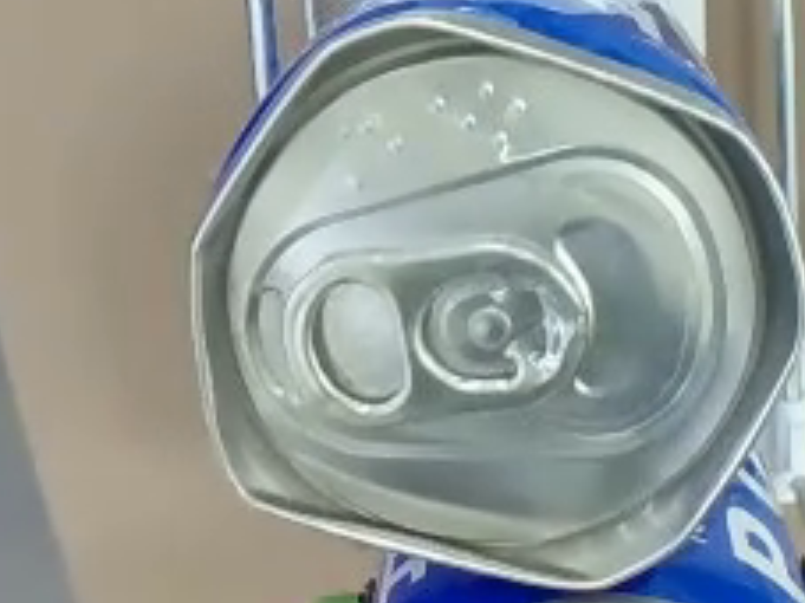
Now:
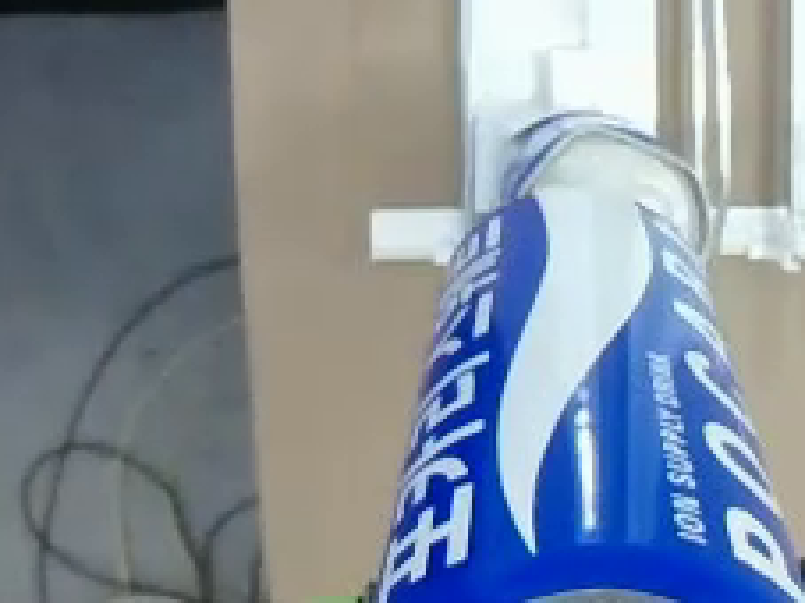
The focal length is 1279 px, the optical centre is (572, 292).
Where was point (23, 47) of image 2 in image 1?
out of view
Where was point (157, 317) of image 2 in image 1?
hidden
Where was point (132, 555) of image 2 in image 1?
hidden
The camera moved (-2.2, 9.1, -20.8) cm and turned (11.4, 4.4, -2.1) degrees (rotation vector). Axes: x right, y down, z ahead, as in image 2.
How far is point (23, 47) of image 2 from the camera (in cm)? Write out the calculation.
In image 1: out of view, so can't triangulate
Estimated depth ≈ 130.0 cm
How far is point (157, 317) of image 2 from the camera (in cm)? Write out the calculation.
In image 1: hidden, so can't triangulate
Estimated depth ≈ 135.9 cm
